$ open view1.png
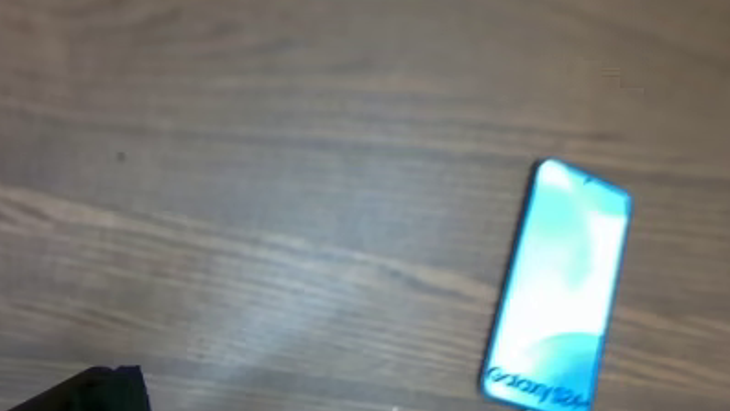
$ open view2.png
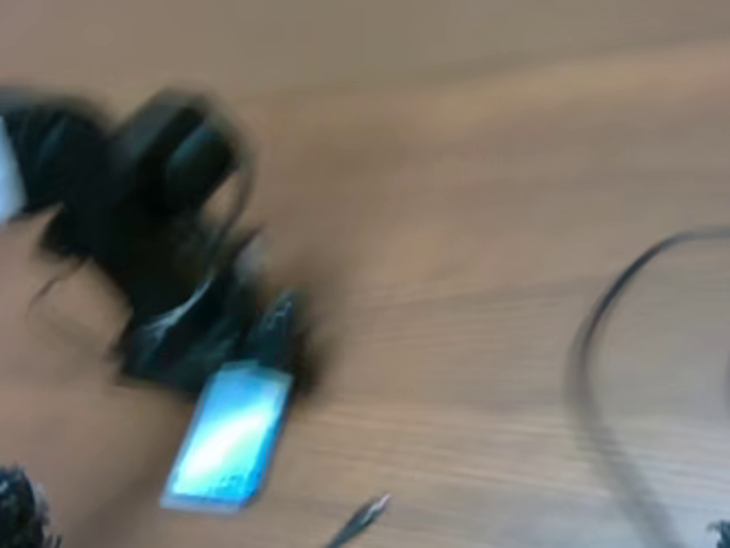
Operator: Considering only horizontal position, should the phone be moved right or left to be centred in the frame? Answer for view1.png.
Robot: left
